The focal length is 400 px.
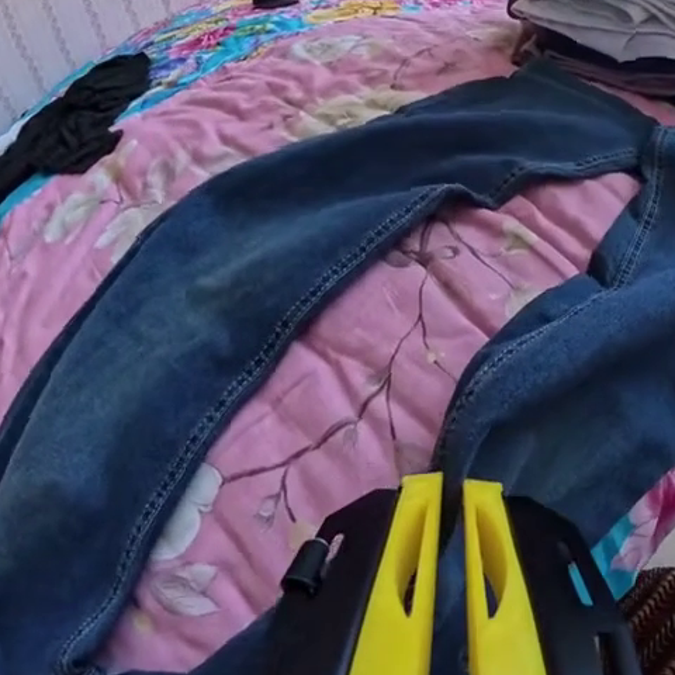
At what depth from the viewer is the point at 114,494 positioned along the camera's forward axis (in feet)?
0.895

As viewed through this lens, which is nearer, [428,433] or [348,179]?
[428,433]

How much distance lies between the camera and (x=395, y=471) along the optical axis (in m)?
0.257

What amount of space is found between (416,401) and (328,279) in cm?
13.0

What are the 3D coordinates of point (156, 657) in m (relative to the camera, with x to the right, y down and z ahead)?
(-0.153, 0.208, 0.218)

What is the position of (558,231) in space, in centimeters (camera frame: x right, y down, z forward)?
(20.0, -11.5, 34.6)

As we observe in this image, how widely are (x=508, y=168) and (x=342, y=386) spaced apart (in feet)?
0.916

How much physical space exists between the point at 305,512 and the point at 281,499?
20 mm

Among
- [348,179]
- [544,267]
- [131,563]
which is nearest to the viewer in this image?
[131,563]

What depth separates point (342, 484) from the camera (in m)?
0.257

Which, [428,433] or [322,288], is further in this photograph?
[322,288]

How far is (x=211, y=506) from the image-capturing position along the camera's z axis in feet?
0.876

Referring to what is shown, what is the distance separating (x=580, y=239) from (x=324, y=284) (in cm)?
23.8

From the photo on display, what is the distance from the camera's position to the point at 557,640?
0.162 ft

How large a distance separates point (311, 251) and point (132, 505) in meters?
0.243

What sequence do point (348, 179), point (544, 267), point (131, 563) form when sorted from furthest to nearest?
point (348, 179) → point (544, 267) → point (131, 563)

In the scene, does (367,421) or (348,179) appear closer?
(367,421)

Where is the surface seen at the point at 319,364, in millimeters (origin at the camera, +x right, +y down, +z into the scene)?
(-14, 21, 318)

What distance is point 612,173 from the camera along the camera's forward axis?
0.369 m

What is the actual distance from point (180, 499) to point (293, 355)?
139mm

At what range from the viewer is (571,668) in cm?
4.3

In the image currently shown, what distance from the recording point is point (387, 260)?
0.364m

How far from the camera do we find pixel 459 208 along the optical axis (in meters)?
0.385
